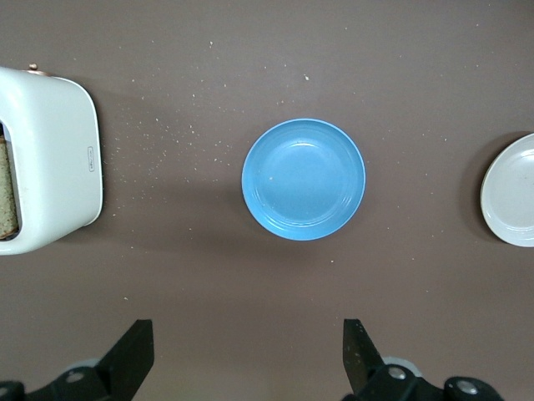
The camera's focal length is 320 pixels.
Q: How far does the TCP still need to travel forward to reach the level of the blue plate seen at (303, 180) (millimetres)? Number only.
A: 379
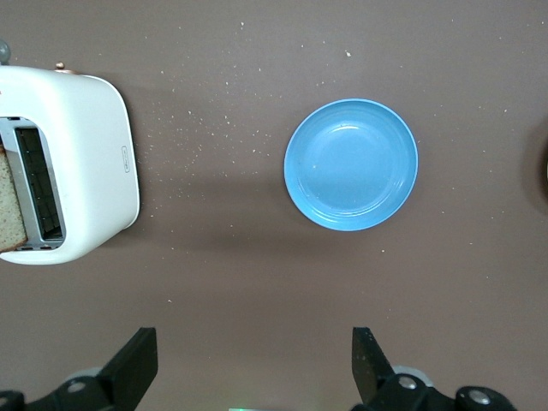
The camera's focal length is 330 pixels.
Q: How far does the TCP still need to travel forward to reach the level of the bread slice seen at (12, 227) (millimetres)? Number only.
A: 201
